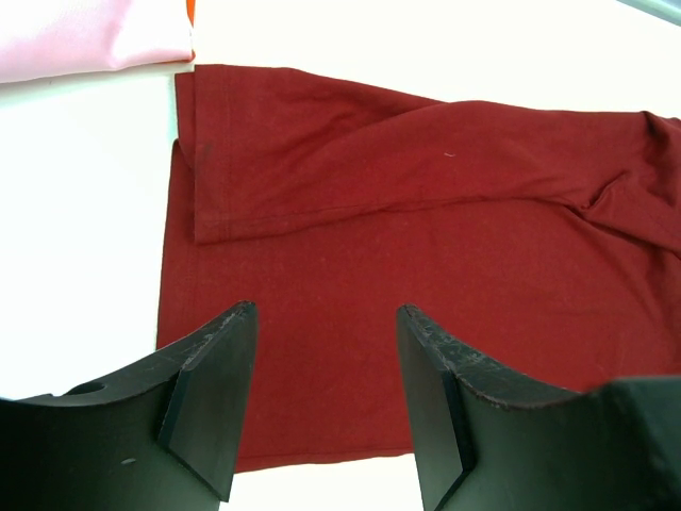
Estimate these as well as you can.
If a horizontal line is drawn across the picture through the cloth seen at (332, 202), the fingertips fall below it.
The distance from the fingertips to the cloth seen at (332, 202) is 8in.
